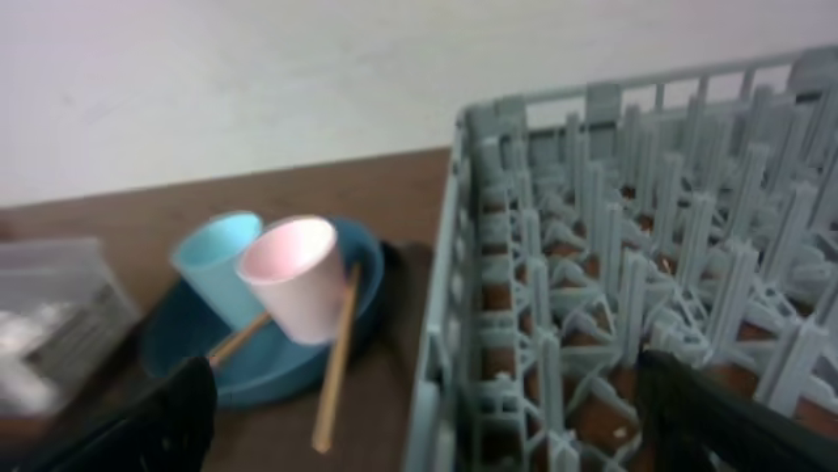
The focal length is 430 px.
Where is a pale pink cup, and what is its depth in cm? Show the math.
Pixel: (292, 275)
Edge pixels: (267, 310), (340, 253)
Size in the image = √((340 − 267)² + (310 − 253)²) = 93 px
Actual size ≈ 6.9 cm
Depth = focal length × actual size ÷ size in the image = 430 × 6.9 ÷ 93 = 31.9 cm
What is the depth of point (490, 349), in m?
0.31
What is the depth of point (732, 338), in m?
0.26
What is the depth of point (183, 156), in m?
0.71
